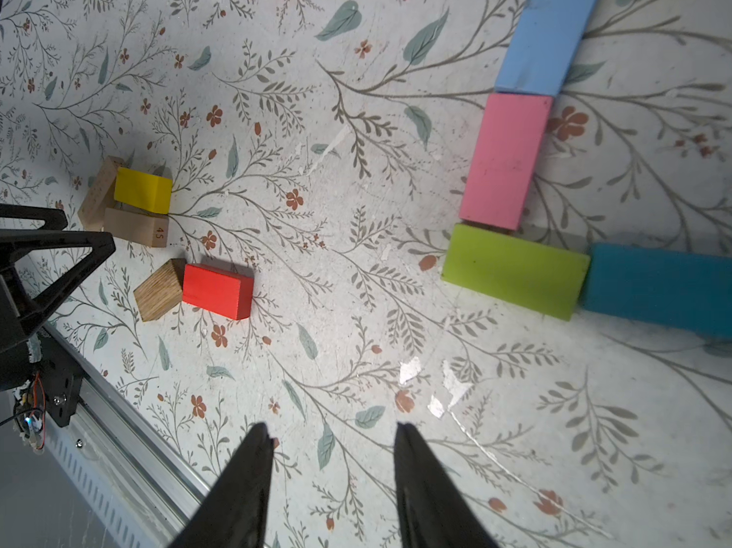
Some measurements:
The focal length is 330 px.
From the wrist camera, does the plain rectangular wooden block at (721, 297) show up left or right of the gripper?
The plain rectangular wooden block at (721, 297)? right.

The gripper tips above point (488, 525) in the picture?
Yes.

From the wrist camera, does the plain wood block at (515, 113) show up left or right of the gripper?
The plain wood block at (515, 113)? right.

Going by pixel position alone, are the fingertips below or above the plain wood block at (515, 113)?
In the picture, the fingertips are below the plain wood block at (515, 113).

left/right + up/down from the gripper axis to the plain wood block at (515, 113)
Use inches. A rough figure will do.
It's 3 in right and 3 in up.

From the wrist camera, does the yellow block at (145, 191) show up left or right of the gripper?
The yellow block at (145, 191)? left.

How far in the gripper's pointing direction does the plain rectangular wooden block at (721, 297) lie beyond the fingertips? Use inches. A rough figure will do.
2 in forward.

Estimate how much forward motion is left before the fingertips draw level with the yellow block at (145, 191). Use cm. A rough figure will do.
About 22 cm, forward only.

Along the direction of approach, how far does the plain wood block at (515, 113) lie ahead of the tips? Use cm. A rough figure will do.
Approx. 11 cm.

